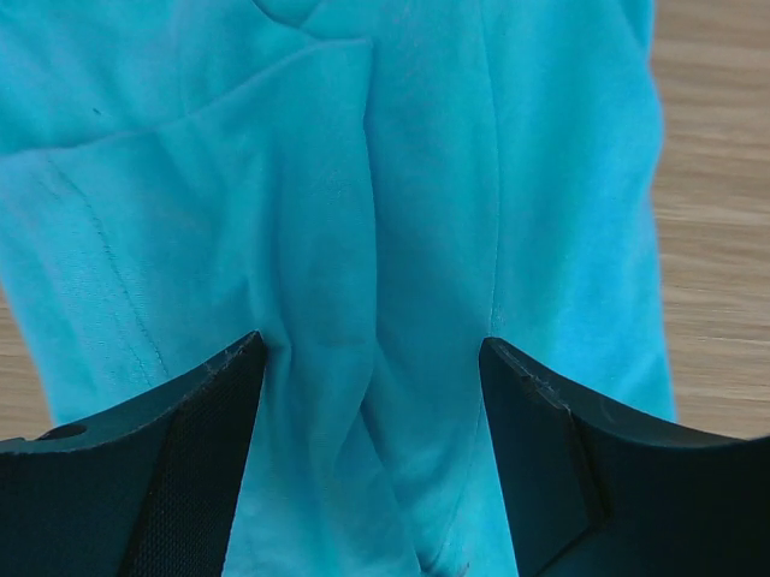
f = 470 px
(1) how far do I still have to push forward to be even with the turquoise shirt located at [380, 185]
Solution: The turquoise shirt located at [380, 185] lies ahead of the gripper tips, along the gripper axis, by 35 millimeters.
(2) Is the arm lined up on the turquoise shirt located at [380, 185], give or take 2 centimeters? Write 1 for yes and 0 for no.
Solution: 0
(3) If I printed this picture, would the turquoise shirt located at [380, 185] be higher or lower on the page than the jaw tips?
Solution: The turquoise shirt located at [380, 185] is higher in the picture.
